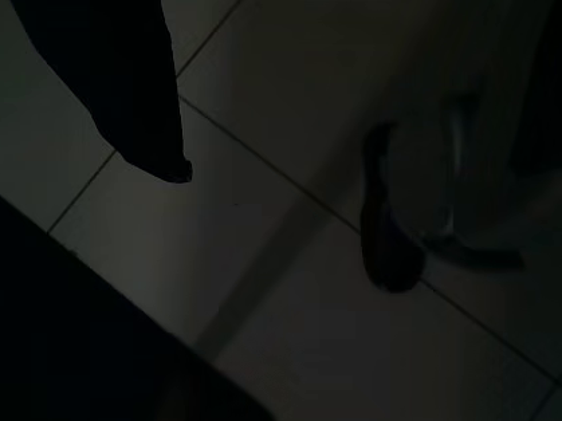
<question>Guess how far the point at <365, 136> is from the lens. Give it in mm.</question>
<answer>670 mm</answer>
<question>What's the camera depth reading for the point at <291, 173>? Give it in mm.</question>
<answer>674 mm</answer>
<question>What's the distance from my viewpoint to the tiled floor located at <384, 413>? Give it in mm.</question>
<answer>623 mm</answer>
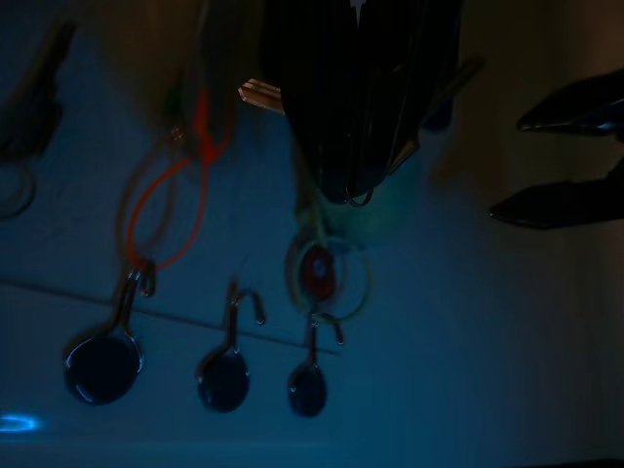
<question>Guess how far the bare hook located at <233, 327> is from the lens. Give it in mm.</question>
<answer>169 mm</answer>
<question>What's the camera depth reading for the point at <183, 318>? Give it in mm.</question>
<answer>153 mm</answer>
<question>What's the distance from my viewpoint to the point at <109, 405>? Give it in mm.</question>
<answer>134 mm</answer>
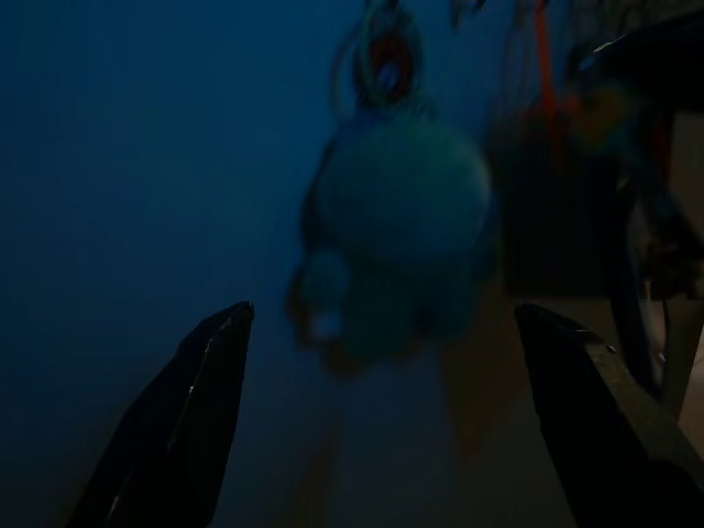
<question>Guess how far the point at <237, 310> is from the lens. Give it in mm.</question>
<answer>104 mm</answer>
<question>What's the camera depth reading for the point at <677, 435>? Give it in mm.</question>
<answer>65 mm</answer>
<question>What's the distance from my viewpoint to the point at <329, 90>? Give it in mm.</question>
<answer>164 mm</answer>
